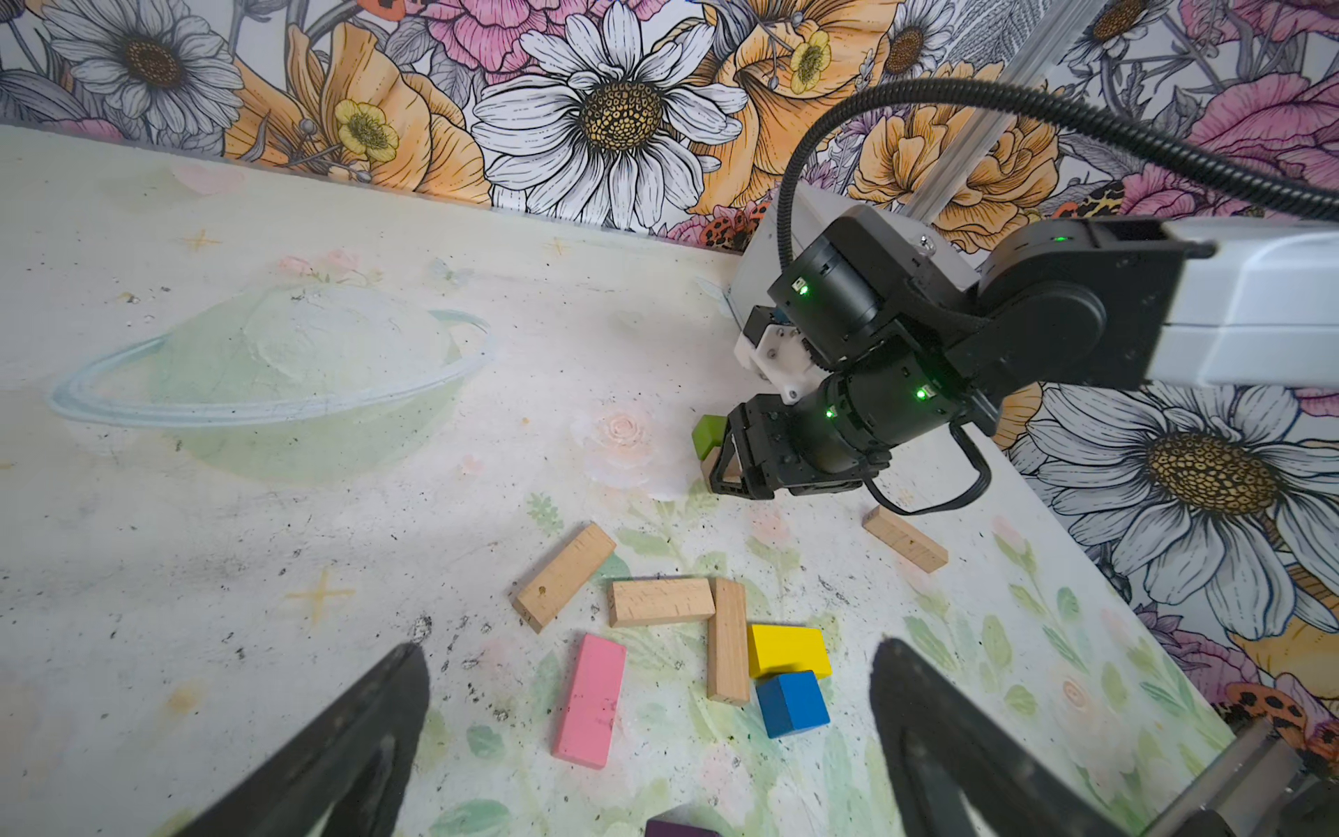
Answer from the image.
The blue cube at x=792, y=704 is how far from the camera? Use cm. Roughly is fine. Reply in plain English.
About 30 centimeters from the camera.

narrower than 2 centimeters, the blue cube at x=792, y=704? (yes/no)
No.

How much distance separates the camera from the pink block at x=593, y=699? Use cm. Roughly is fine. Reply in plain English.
Roughly 27 centimeters.

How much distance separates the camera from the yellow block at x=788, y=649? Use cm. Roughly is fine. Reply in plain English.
34 centimeters from the camera.

